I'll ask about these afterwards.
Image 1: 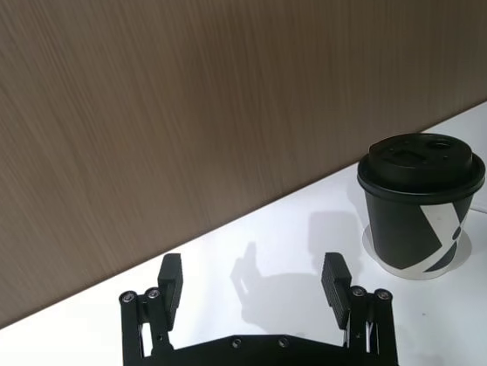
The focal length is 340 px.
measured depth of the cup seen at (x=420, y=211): 23.9 centimeters
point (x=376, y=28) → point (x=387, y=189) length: 27.0 centimeters
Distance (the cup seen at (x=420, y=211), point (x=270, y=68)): 22.0 centimeters
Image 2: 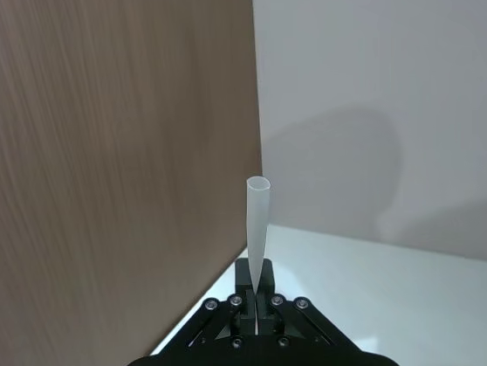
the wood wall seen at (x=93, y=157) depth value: 33.9 centimeters
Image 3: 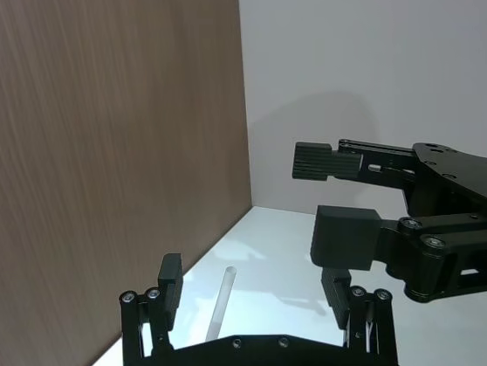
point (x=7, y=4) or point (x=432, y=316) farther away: Point (x=432, y=316)
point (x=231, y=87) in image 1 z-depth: 36.3 centimeters
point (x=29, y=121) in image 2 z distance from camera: 27.9 centimeters
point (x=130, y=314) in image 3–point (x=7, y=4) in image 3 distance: 29.4 centimeters
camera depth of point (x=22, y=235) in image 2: 28.4 centimeters
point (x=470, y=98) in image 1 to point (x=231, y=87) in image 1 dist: 43.0 centimeters
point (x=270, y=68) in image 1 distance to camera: 37.6 centimeters
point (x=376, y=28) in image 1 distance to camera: 42.1 centimeters
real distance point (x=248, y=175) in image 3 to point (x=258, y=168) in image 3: 2.6 centimeters
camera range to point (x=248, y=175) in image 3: 77.1 centimeters
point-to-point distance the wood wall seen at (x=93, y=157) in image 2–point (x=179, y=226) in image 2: 17.7 centimeters
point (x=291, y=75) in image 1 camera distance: 39.1 centimeters
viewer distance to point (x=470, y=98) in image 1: 56.1 centimeters
